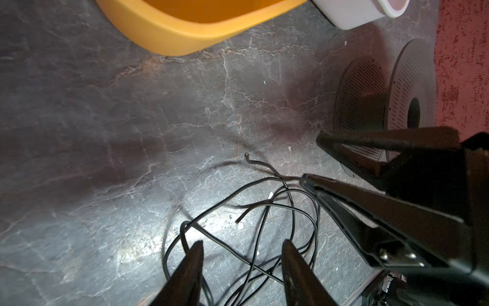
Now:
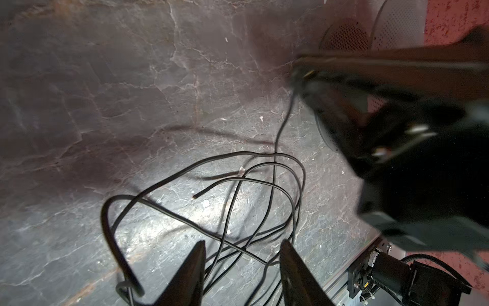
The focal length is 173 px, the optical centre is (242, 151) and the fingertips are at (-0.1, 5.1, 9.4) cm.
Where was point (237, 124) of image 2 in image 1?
[269, 154]
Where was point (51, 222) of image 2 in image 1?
[122, 242]
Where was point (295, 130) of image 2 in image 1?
[318, 157]
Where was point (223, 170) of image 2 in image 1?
[256, 196]
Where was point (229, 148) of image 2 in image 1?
[262, 176]
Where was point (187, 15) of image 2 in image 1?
[236, 65]
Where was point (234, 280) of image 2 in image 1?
[260, 299]
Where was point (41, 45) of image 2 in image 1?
[131, 96]
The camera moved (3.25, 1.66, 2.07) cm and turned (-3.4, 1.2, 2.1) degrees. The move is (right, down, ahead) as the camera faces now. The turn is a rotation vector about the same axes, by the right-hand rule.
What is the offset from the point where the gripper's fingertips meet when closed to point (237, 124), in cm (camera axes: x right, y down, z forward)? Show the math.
In image 1: (269, 154)
Lens distortion: small
With the camera's turn undone = (269, 154) rotated by (3.4, -1.2, -2.1) degrees = (265, 143)
Shift in x = 265 - 237 = 28 px
Pixels from centre = 265 - 242 = 23 px
Depth = (focal length * move right - pixels from centre * move ahead) / shift = (173 * 3.25 - 23 * 2.07) / 28 = (562.25 - 47.61) / 28 = 514.64 / 28 = 18.4 cm
Right of the camera = (x - centre x) * depth / focal length = (237 - 242) * 18.4 / 173 = -0.5 cm
Down from the camera = (y - centre y) * depth / focal length = (124 - 151) * 18.4 / 173 = -2.9 cm
From the fingertips = (right, down, depth) - fingertips = (-0.5, -2.9, 18.4) - (-0.1, 5.1, 9.4) = (-0.4, -8.0, 9.0) cm
Is that point where the fingertips would close? no
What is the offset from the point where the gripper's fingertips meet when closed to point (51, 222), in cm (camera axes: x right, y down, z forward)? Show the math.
In image 1: (122, 242)
Lens distortion: small
With the camera's turn undone = (122, 242) rotated by (3.4, -1.2, -2.1) degrees = (123, 235)
Shift in x = 123 - 51 = 72 px
Pixels from centre = 123 - 242 = -119 px
Depth = (focal length * move right - pixels from centre * move ahead) / shift = (173 * 3.25 - (-119) * 2.07) / 72 = (562.25 - (-246.33)) / 72 = 808.58 / 72 = 11.2 cm
Right of the camera: about -12.5 cm
Down from the camera: about 4.3 cm
From the fingertips = (right, down, depth) - fingertips = (-12.5, 4.3, 11.2) - (-0.1, 5.1, 9.4) = (-12.4, -0.8, 1.8) cm
Is that point where the fingertips would close? no
